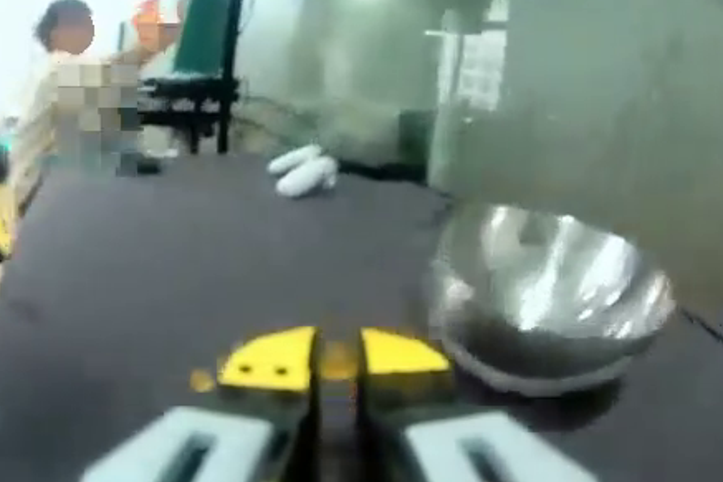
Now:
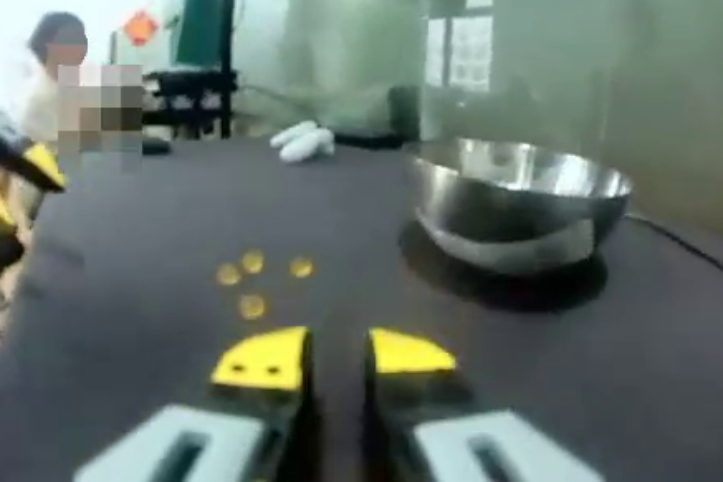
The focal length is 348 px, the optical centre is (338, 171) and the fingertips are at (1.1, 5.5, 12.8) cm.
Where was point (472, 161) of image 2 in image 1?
[497, 241]
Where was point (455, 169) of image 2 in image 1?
[477, 253]
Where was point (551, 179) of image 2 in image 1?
[583, 268]
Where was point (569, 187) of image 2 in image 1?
[602, 279]
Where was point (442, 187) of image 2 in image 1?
[458, 288]
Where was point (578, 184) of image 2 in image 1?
[612, 275]
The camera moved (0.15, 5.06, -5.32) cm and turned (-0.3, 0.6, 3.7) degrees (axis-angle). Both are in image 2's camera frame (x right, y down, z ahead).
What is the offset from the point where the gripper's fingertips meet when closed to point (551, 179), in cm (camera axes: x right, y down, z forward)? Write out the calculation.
Match in image 1: (583, 268)
Lens distortion: too large to triangulate
Estimated depth ≈ 29.7 cm
Right of the camera ≈ 20.9 cm
Down from the camera ≈ 0.8 cm
From the fingertips = (right, down, depth) − fingertips = (20.9, 0.8, 29.7) − (1.1, 5.5, 12.8) = (19.8, -4.7, 16.9) cm
If I closed now, would that point be between the fingertips? no
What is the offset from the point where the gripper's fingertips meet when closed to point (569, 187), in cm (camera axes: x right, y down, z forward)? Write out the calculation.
Match in image 1: (602, 279)
Lens distortion: too large to triangulate
Estimated depth ≈ 27.3 cm
Right of the camera ≈ 21.5 cm
Down from the camera ≈ 1.5 cm
From the fingertips = (right, down, depth) − fingertips = (21.5, 1.5, 27.3) − (1.1, 5.5, 12.8) = (20.4, -4.0, 14.5) cm
If I closed now, would that point be between the fingertips? no
